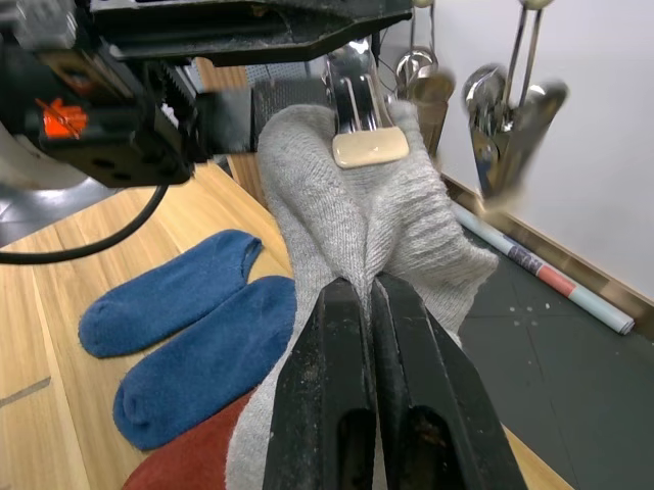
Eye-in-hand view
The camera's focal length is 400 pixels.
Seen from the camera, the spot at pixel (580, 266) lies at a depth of 105.2 cm.
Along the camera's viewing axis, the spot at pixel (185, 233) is 44.1 cm out.
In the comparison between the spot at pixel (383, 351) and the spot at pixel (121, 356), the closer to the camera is the spot at pixel (383, 351).
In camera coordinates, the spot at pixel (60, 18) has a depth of 8.6 cm.
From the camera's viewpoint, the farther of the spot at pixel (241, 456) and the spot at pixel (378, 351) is the spot at pixel (241, 456).
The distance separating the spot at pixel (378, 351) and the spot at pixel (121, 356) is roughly 33.3 cm.
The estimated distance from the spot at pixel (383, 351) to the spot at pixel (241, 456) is 5.1 cm.
